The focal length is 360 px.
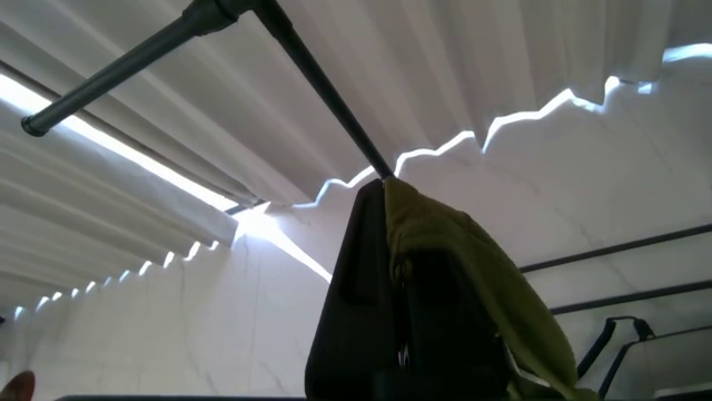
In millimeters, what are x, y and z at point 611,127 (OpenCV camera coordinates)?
(876, -251, 1225)

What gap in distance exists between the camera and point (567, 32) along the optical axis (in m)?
1.10

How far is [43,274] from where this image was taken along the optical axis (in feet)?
6.84

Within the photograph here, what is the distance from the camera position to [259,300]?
62.53 inches

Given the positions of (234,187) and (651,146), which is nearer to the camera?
(651,146)

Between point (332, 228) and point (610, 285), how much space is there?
1.01m

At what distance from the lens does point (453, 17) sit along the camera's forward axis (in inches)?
41.08

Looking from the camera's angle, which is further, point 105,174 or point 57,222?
point 57,222

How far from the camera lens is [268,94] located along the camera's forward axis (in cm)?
122.6

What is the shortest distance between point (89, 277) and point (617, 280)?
2.64 m

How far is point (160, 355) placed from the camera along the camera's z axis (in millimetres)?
1716

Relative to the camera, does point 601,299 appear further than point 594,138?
No

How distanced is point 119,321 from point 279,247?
1.10m

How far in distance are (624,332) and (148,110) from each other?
159.6cm

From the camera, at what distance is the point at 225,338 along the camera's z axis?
158.0cm

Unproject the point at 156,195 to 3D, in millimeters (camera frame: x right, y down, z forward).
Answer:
(-863, -25, 1559)

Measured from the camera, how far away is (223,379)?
4.882 feet

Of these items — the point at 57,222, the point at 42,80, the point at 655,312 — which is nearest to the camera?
the point at 655,312

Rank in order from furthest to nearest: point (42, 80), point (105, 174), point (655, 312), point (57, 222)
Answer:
point (57, 222) > point (105, 174) > point (42, 80) > point (655, 312)

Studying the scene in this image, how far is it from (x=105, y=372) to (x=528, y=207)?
2.17 m

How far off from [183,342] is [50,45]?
4.259 feet

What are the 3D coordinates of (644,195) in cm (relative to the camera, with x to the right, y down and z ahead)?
(87.8, -1.7, 108.6)

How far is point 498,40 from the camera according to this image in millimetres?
1117
